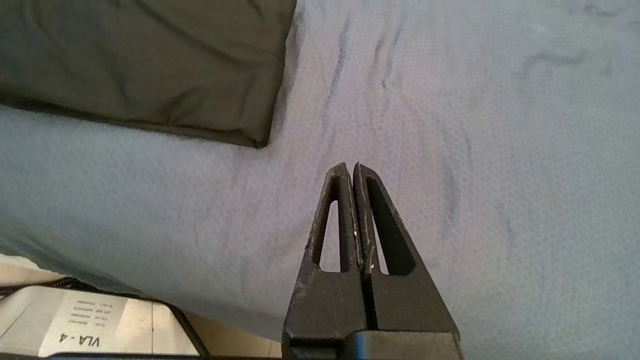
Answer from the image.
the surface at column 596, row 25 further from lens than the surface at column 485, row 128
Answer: Yes.
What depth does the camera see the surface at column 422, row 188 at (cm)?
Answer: 30.8 centimetres.
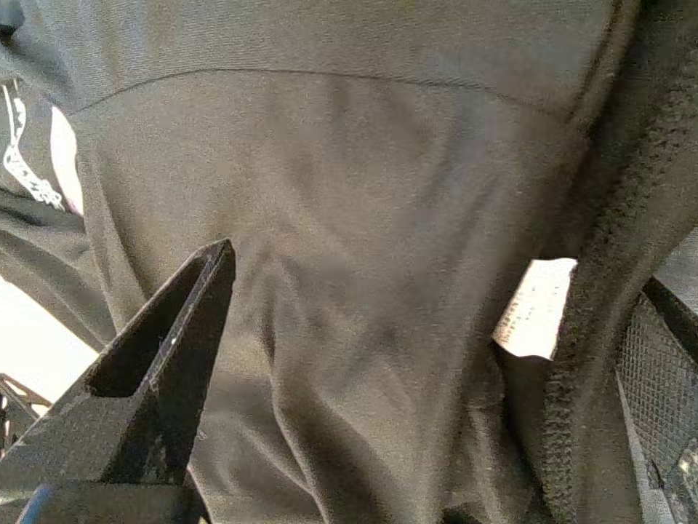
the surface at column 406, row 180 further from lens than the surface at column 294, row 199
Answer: No.
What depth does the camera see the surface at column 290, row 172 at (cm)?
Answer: 11.9 centimetres.
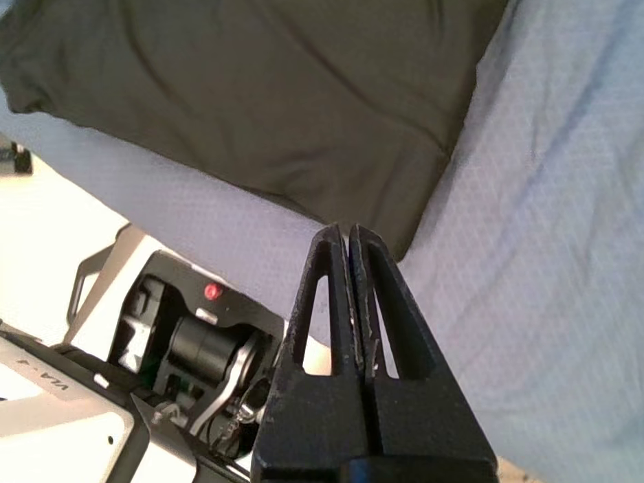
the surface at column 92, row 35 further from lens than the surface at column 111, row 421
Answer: No.
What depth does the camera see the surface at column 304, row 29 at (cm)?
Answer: 29.6 centimetres.
